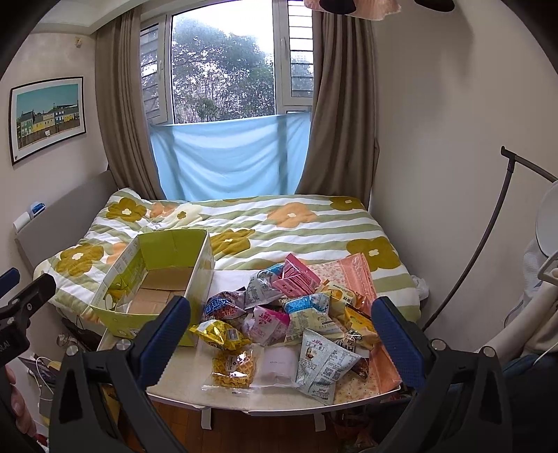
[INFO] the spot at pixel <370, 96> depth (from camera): 1.25 m.
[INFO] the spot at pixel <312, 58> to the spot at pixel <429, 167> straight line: 1.24 m.
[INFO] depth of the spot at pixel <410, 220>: 1.05 m.
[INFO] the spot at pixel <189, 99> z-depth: 1.35 m.
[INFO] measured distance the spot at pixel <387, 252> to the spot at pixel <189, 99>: 1.76 m.
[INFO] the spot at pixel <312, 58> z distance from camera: 1.23 m.
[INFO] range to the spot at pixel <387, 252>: 0.88 m.
